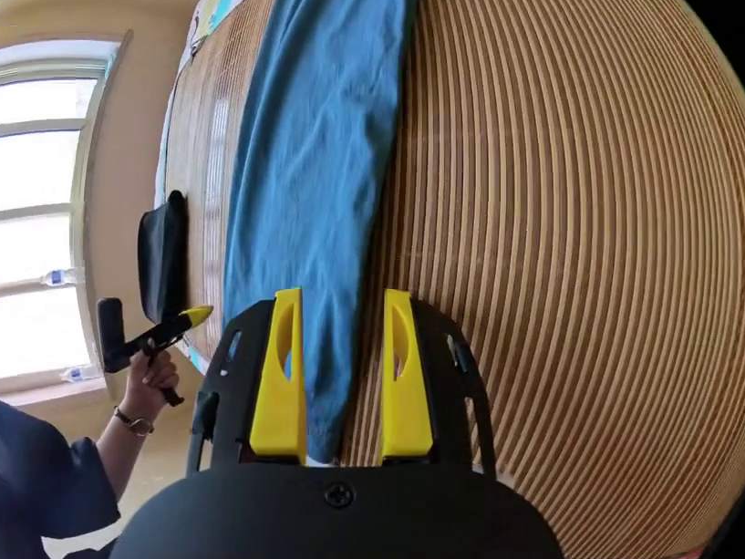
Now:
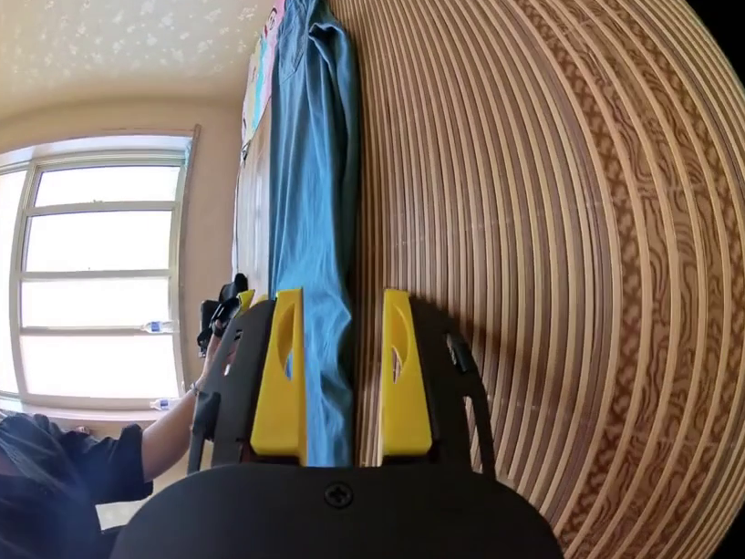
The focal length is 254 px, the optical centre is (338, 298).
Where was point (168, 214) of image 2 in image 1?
[75, 135]
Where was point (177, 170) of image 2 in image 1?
[93, 83]
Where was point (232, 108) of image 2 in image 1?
[177, 14]
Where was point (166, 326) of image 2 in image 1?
[68, 276]
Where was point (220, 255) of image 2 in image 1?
[140, 181]
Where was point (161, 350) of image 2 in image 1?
[65, 307]
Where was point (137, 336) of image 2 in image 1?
[35, 292]
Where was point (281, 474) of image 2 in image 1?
on the gripper
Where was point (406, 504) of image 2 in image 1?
on the gripper
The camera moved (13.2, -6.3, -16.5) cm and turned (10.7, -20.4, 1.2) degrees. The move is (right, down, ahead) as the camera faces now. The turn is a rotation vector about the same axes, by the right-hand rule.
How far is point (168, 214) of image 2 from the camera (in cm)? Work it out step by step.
Same point in image 1: (75, 135)
Lens distortion: too large to triangulate
Estimated depth ≈ 138.4 cm
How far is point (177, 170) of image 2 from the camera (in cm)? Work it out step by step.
Same point in image 1: (93, 83)
Lens distortion: too large to triangulate
Estimated depth ≈ 140.7 cm
